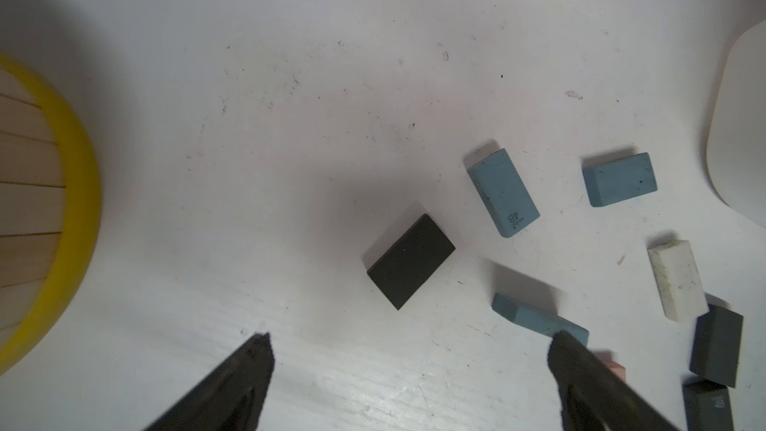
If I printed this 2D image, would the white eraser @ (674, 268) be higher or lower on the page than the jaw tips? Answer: higher
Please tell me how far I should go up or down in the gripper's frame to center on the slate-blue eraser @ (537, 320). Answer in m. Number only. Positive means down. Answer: 0.039
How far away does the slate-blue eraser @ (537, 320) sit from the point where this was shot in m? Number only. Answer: 0.148
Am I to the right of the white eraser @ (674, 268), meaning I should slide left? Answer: no
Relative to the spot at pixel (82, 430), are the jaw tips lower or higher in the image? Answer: higher
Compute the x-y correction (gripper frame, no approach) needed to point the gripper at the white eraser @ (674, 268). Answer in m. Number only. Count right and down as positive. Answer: [0.171, 0.041]
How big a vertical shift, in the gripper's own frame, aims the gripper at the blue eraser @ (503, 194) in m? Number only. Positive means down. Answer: -0.006
